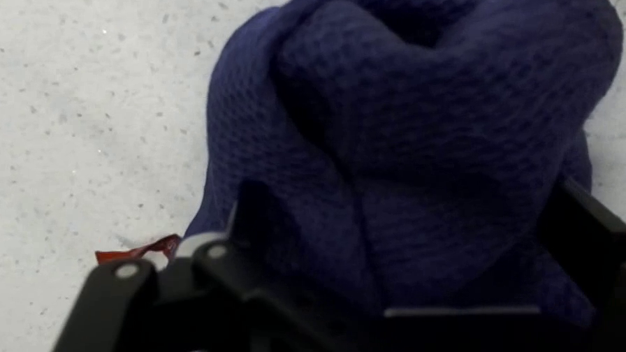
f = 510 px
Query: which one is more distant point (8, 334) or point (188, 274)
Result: point (8, 334)
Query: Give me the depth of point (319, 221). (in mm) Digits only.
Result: 131
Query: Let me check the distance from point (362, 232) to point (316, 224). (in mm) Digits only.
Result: 12
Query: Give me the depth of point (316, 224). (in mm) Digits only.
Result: 131
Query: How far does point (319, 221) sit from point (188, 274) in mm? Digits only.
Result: 35
